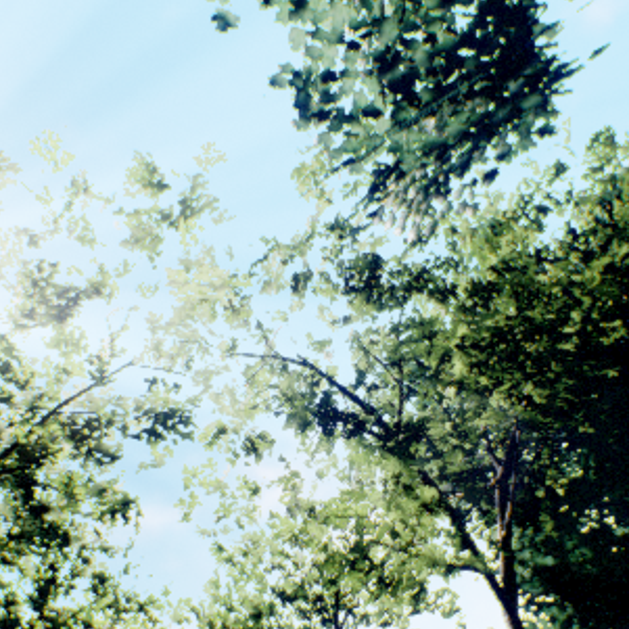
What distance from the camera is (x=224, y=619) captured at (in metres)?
46.9

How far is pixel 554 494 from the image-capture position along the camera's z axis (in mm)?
34344

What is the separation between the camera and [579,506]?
33773mm

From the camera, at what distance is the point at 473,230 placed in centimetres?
2025

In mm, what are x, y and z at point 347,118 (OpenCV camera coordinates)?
(469, -2465, 9298)

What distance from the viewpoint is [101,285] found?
1675cm

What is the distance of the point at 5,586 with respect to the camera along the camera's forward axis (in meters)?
21.5

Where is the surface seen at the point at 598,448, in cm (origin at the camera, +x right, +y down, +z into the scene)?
(1523, 736, 3444)

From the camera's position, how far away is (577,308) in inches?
878

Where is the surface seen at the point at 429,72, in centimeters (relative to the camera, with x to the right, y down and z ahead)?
(155, -308, 942)

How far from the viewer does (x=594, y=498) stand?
109 feet

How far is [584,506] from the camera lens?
110 feet
